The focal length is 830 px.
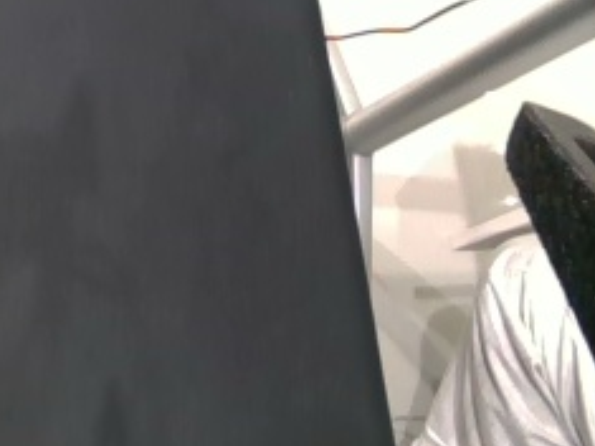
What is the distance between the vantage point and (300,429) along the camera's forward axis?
400mm

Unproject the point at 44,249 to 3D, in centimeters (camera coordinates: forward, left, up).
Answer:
(35.8, 11.4, -1.2)

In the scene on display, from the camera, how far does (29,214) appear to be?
14.08 inches

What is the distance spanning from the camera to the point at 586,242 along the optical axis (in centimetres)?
11.2

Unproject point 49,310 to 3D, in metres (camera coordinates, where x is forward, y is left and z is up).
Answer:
(0.353, 0.110, -0.039)

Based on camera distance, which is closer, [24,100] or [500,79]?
[24,100]

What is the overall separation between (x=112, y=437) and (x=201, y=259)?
3.61 inches

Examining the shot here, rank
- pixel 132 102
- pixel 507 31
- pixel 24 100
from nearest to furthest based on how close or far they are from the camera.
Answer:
pixel 24 100 < pixel 132 102 < pixel 507 31

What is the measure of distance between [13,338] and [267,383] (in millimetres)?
121

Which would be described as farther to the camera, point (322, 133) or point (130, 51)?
point (322, 133)

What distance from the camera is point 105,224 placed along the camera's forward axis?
1.229ft

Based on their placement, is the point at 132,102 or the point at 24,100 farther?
the point at 132,102

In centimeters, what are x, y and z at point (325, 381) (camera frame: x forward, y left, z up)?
(41.1, -1.1, -7.5)

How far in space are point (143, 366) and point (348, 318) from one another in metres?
0.110

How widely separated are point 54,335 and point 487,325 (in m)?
0.632

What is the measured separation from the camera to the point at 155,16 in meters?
0.411

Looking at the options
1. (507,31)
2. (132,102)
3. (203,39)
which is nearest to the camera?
(132,102)

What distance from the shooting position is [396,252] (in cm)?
135.9

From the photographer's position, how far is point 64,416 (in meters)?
0.347

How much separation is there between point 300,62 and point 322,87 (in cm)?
1.8

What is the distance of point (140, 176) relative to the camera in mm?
388

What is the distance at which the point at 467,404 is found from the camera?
3.133ft

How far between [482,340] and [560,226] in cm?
82.5
